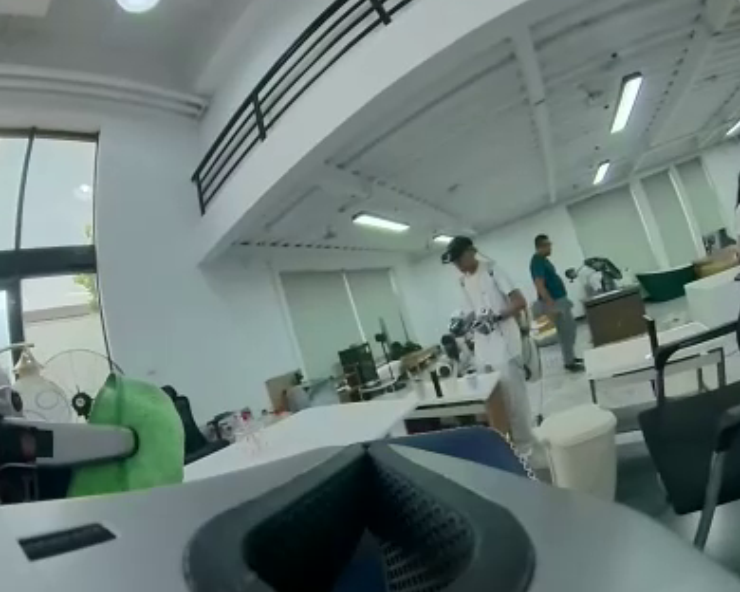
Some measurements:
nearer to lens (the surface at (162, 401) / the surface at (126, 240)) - the surface at (162, 401)
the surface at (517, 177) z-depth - 412 cm
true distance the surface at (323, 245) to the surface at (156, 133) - 325 cm
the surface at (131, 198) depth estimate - 292 cm
